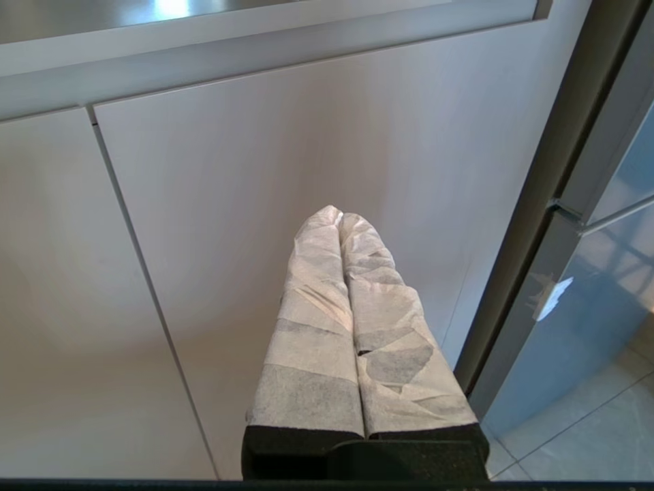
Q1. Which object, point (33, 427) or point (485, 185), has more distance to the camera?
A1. point (485, 185)

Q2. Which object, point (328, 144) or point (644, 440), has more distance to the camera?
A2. point (644, 440)

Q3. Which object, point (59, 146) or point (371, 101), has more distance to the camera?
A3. point (371, 101)

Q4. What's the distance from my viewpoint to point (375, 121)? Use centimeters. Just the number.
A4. 45.7

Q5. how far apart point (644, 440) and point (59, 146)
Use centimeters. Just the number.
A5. 155.8

